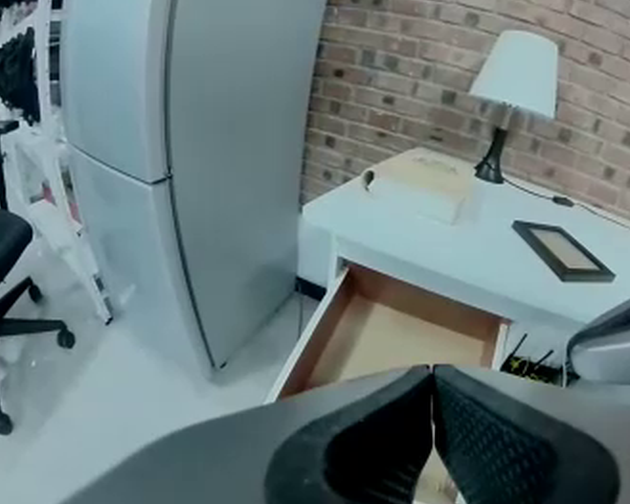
Query: How far does the point at (449, 12) lie from the point of view of this shot? Measure in cm. A rough figure will do.
Result: Around 59 cm.
Query: Looking at this photo, what's the depth of the point at (389, 50)? Measure in cm. A rough figure will do.
Result: Around 74 cm.
Query: Report the point-to-point distance between the point at (389, 50) and the point at (297, 274). Measure in cm. A rough figure will do.
Result: Around 94 cm.
Query: How distant is the point at (565, 43) from the point at (544, 347)? Measure in cm. A rough figure will do.
Result: Around 100 cm.
Query: how far away is the point at (477, 81) from the camera in this shot
Measure in cm. A rough figure will do.
Result: Around 52 cm.
Query: Is the gap between the camera and the point at (297, 274) smaller than 60 cm? Yes or no?
Result: No.
Query: Less than 58 cm between the lens and the point at (544, 347)? Yes or no?
Result: No.
